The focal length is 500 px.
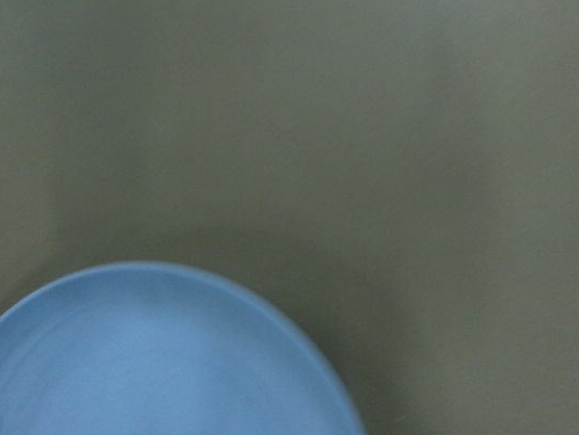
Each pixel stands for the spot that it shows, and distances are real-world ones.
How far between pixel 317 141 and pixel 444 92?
64 millimetres

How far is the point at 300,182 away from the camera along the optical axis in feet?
0.80

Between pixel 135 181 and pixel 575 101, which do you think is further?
pixel 135 181

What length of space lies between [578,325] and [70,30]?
0.29 meters

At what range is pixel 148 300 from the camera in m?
0.24

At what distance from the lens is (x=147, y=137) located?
25.7 cm

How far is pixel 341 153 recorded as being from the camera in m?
0.24

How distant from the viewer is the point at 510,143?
0.760ft

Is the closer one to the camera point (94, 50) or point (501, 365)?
point (501, 365)

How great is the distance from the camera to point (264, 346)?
23.6cm

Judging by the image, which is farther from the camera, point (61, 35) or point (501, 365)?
point (61, 35)

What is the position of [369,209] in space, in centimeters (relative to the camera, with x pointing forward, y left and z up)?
(24.0, -3.8, 0.4)

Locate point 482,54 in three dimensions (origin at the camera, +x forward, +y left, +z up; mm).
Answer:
(235, -90, 76)

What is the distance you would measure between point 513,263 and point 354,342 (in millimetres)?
80

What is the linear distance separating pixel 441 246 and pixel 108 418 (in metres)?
0.18

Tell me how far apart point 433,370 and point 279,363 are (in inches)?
2.76

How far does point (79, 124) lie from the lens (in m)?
0.26

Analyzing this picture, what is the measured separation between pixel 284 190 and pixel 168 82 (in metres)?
0.08

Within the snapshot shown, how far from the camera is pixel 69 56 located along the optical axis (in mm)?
266

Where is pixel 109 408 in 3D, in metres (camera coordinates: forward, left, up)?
(0.251, 0.090, -0.096)

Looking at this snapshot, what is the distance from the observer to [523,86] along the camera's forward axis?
23.2 centimetres
